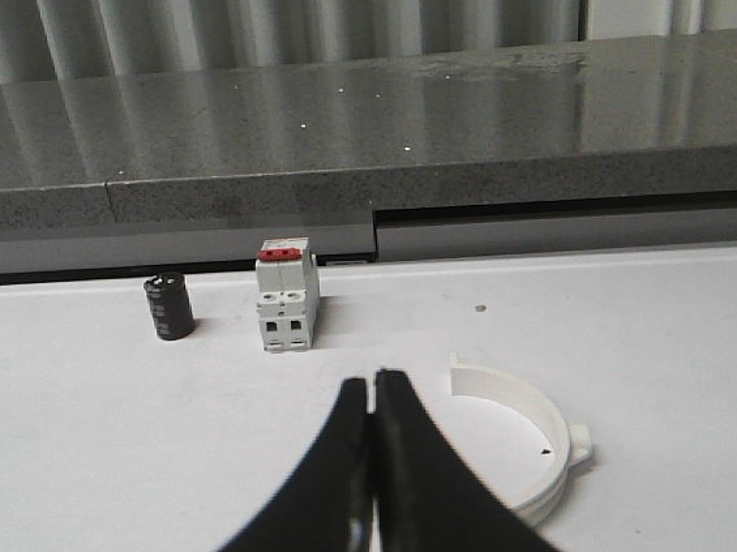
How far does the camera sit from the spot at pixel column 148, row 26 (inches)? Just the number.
42.3
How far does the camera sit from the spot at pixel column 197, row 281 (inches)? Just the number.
23.6
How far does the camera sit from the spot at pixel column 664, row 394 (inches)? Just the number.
16.0
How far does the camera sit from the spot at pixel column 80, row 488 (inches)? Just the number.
14.8
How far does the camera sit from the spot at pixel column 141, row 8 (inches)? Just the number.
41.6
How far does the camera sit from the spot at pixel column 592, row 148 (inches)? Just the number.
21.3
